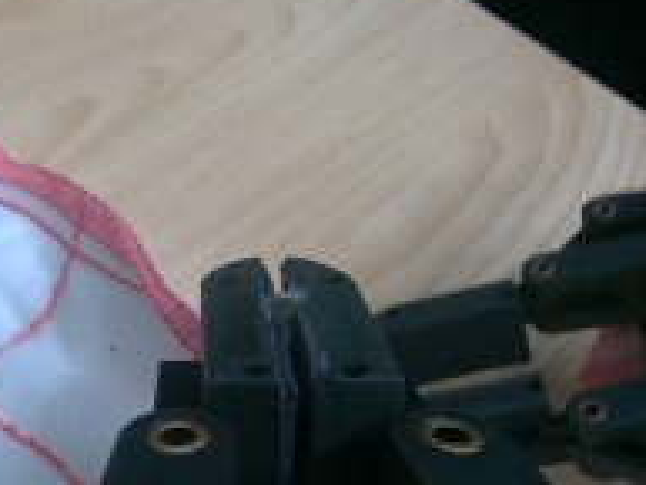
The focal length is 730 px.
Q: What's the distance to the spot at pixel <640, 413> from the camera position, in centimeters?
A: I'd say 14.9cm.
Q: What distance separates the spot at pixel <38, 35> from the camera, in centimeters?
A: 25.4cm, roughly.
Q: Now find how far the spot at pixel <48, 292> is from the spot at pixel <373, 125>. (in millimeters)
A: Looks like 150mm.
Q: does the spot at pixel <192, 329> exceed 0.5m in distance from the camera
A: no
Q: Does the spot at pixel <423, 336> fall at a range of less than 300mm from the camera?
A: yes
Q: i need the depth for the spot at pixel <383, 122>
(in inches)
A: Roughly 11.5in from the viewpoint.
